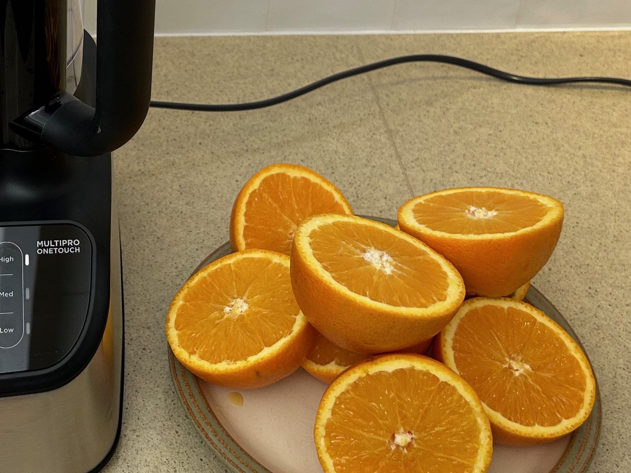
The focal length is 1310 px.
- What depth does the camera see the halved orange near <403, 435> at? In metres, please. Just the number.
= 0.576
